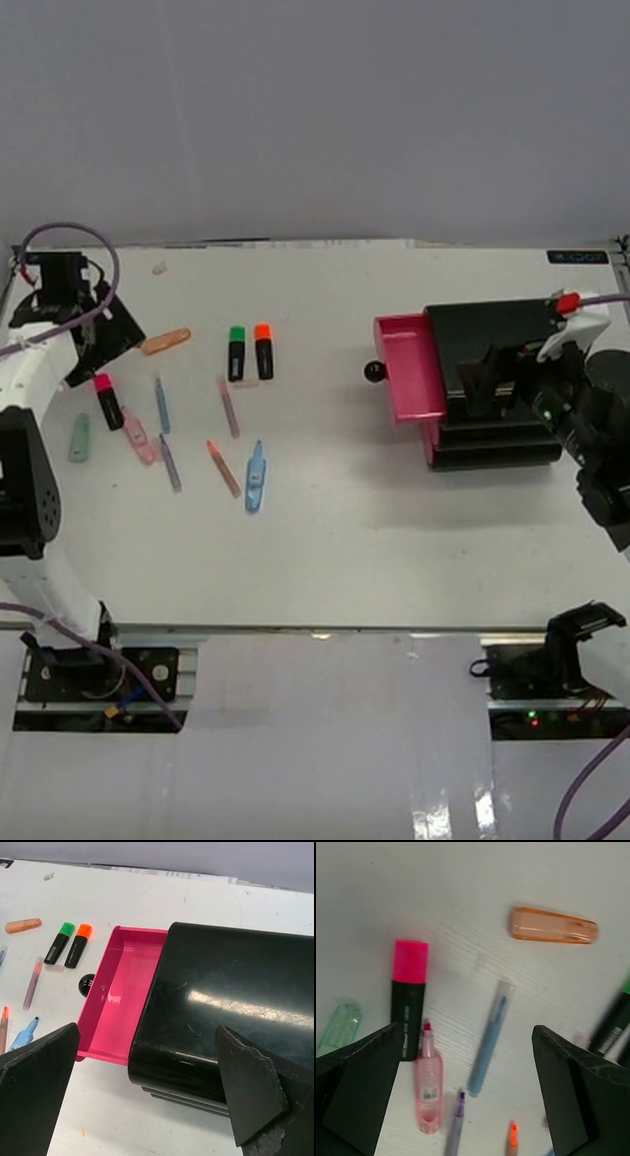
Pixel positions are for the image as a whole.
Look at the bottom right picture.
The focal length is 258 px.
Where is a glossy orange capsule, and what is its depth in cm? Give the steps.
Position in the image: (553, 925)
Edges: (552, 942), (555, 912)
Apparent size = √((555 - 552)² + (942 - 912)²) = 30 px
Real size ≈ 2.6 cm
Distance from the camera = focal length × real size / apparent size = 258 × 2.6 / 30 = 22.4 cm
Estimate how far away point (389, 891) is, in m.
0.198
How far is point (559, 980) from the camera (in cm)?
25.4
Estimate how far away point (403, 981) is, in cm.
20.3
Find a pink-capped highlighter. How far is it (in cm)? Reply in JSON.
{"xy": [409, 999], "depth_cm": 20.8}
